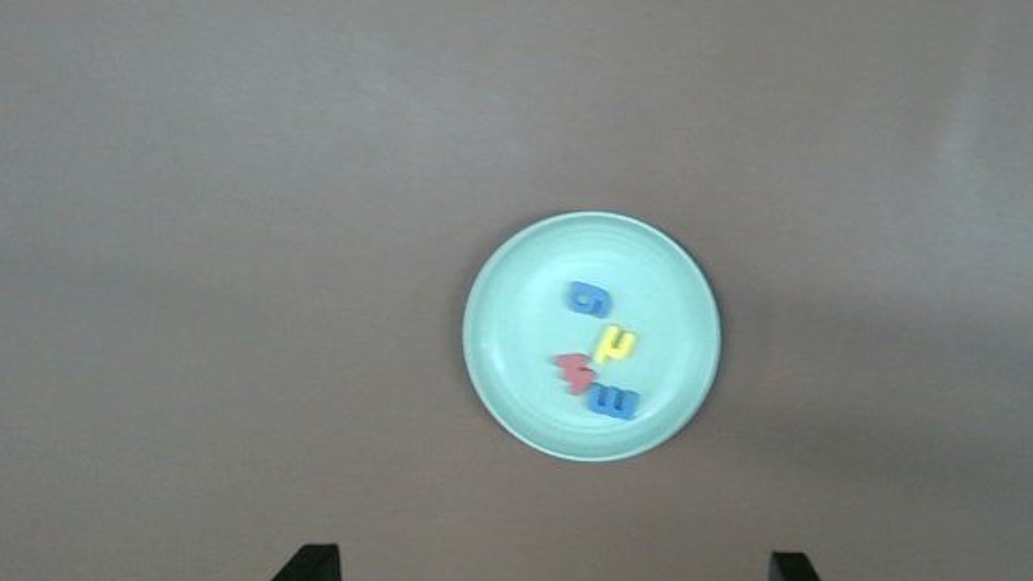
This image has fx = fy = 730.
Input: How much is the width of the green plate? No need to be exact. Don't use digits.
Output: eight inches
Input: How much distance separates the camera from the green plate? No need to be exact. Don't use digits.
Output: twenty-three inches
